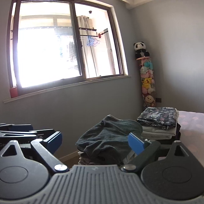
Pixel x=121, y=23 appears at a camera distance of 1.80 m.
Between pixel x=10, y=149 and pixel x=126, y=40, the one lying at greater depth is pixel x=126, y=40.
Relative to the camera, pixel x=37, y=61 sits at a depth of 1.20 m.
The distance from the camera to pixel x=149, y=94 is 2.06 m.
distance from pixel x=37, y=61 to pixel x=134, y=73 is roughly 1.60 m
